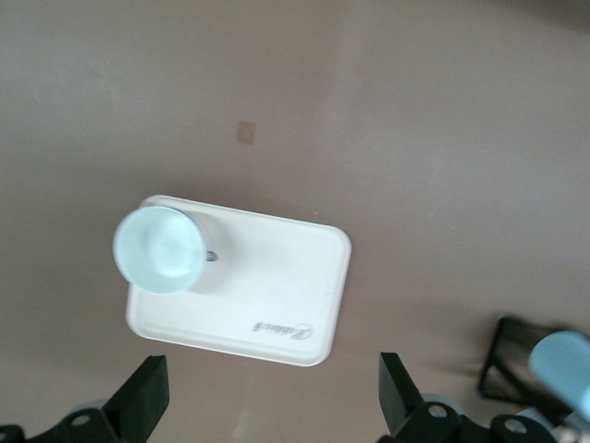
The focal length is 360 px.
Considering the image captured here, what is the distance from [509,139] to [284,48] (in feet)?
1.098

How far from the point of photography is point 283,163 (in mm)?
501

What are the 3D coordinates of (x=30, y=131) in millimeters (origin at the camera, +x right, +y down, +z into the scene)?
(-375, -132, 497)

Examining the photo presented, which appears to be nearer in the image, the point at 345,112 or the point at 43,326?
the point at 345,112

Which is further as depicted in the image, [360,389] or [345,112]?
[360,389]

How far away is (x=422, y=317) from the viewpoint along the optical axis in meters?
0.537

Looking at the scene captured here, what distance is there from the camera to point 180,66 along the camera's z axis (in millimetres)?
482

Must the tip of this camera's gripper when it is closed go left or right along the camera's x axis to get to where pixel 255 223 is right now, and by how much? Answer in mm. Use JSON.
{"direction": "left", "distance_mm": 50}

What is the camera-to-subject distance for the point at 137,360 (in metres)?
0.551

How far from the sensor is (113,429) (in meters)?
0.104

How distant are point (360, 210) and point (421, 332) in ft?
0.690

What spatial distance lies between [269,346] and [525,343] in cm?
38.7

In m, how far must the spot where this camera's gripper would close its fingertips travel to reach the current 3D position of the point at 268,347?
0.400

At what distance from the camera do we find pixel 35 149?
50.1 cm

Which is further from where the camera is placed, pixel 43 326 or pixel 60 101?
pixel 43 326

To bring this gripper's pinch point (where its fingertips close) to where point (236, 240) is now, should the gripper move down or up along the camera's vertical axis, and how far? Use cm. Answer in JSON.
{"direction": "up", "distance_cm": 4.1}

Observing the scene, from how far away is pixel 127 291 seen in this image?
21.01 inches

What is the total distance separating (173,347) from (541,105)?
0.636m

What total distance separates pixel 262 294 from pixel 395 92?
0.342 meters

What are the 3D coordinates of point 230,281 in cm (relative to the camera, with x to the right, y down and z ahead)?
(-10.0, 8.3, 52.9)

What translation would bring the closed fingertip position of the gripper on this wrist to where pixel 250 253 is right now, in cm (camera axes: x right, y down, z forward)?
(-5.9, -2.2, 35.7)

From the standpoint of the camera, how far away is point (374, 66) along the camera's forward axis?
48.0 centimetres

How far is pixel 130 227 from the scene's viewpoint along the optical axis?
0.474m

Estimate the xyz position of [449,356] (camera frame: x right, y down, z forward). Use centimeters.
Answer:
(23.3, 20.2, 54.7)

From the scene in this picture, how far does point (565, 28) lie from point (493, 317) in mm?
410
